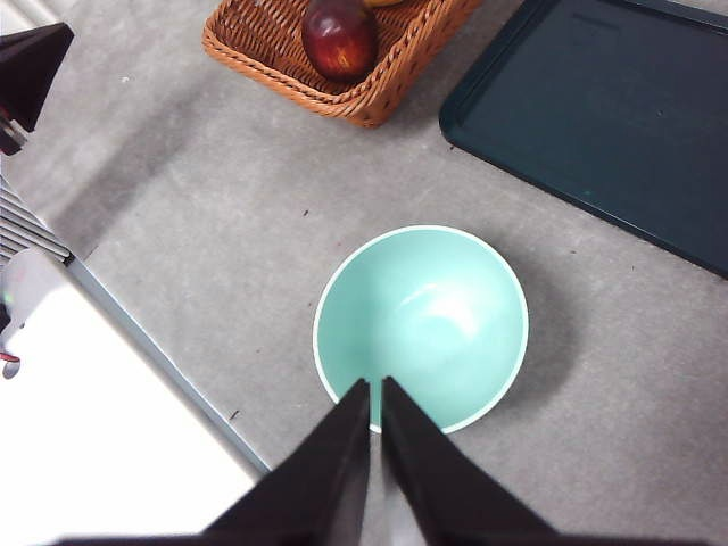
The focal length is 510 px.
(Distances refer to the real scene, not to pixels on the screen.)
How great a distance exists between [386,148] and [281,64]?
142 millimetres

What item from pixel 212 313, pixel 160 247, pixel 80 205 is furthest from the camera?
pixel 80 205

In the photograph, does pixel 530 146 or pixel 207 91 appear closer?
pixel 530 146

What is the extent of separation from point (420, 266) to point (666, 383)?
0.501 feet

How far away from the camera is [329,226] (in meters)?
0.391

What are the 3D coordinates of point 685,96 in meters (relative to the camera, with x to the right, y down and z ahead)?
(0.202, -0.114, 0.333)

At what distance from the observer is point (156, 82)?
528 millimetres

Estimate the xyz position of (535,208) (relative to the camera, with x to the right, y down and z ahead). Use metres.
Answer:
(0.108, -0.042, 0.343)

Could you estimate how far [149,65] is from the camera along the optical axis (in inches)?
21.39

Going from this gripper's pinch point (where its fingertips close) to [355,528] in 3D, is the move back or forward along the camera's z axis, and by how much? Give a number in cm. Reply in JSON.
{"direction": "back", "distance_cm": 2.7}

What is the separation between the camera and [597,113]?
0.349 metres

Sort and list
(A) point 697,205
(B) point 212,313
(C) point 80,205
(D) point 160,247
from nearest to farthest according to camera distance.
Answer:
(A) point 697,205 < (B) point 212,313 < (D) point 160,247 < (C) point 80,205

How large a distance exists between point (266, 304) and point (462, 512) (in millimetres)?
327

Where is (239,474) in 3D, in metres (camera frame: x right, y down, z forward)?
(-0.088, 0.134, 0.339)

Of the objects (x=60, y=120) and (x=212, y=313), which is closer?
(x=212, y=313)

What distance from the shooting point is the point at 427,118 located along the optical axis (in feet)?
1.309

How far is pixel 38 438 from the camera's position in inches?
15.90

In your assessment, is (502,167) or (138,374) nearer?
(502,167)

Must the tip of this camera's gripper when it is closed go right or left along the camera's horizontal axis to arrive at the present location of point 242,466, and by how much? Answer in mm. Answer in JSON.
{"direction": "left", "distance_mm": 87}

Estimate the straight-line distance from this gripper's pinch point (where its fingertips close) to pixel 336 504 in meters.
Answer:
0.048

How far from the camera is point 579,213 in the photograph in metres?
0.331

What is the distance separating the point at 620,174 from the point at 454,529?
0.314 m

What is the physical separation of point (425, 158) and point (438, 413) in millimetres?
193

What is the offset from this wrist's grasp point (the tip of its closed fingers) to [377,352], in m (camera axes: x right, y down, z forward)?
(0.002, 0.022, 0.207)

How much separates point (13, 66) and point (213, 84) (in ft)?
0.611

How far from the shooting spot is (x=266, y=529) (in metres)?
0.067

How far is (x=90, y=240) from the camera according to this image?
471mm
